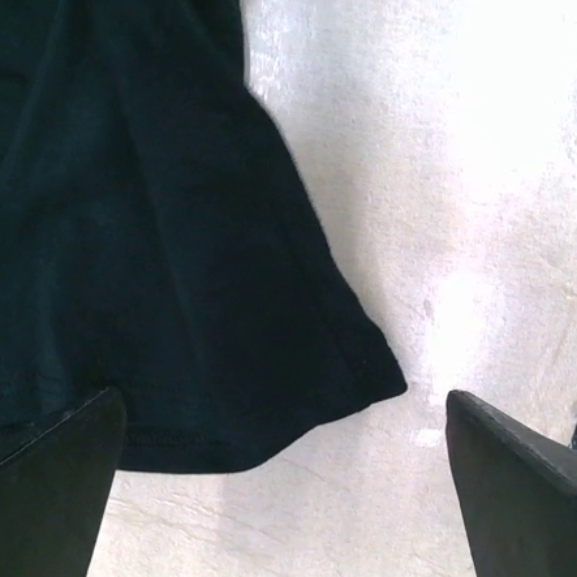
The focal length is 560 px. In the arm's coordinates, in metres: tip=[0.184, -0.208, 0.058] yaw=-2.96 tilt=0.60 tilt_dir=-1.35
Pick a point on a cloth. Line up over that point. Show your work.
Cloth: at (37, 233)
Spot straight below the gripper: (291, 348)
Gap right in the image: about -0.081 m
Gap up in the image: about 0.038 m
Image right, in the arm's axes = (cos(yaw), sin(yaw)) = (cos(-2.96), sin(-2.96)) = (-0.984, -0.181)
Image up, in the arm's axes = (-sin(yaw), cos(yaw)) = (0.181, -0.984)
Move = gap right * image right + gap up * image up = -0.081 * (-0.984, -0.181) + 0.038 * (0.181, -0.984) = (0.087, -0.023) m
Target = tip + move = (0.184, -0.208) + (0.087, -0.023) = (0.271, -0.231) m
Distance to move = sqrt(0.087^2 + (-0.023)^2) = 0.090 m
Lined up to begin with (within 0.02 m)? 0.090 >= 0.02, so no
